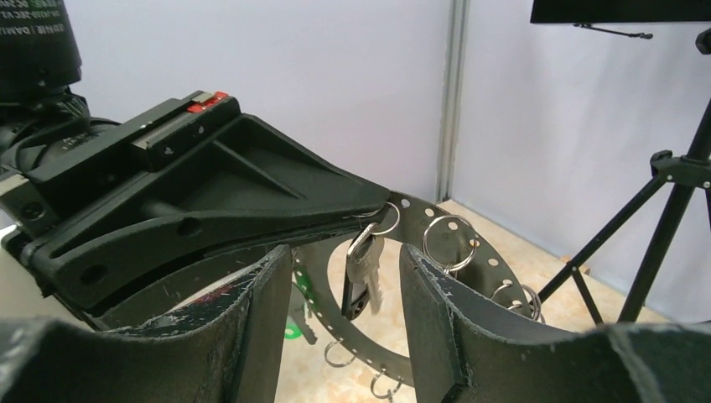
Input: hey which is further back, pixel (305,255) or pixel (650,200)
Output: Pixel (650,200)
Input: Find the depth of pixel (162,276).
Output: 139 mm
Input: Quick one: depth of pixel (31,103)?
Output: 161 mm
Input: what depth is pixel (523,49) at
Output: 700 mm
Input: Camera distance of pixel (158,95)?
Output: 570 mm
Input: How far into the scene is pixel (398,71), counting from the camera?
Output: 778 mm
Input: How far are pixel (162,276) and pixel (31,103) from each other?
Output: 104 mm
